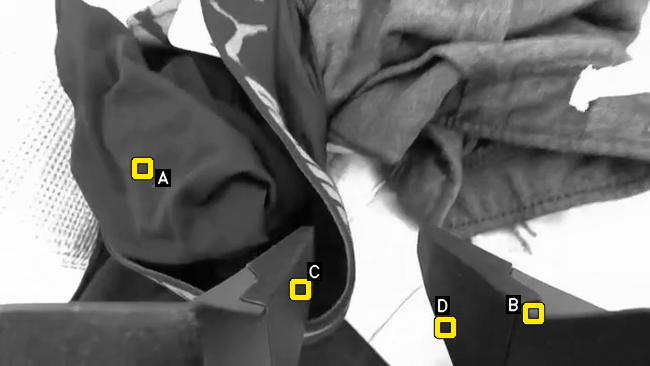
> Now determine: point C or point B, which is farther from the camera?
Point C, it's more distant.
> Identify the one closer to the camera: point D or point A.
The closer one is point D.
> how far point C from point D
Straight line: 38 mm.
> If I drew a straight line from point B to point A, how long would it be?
I get 146 mm.
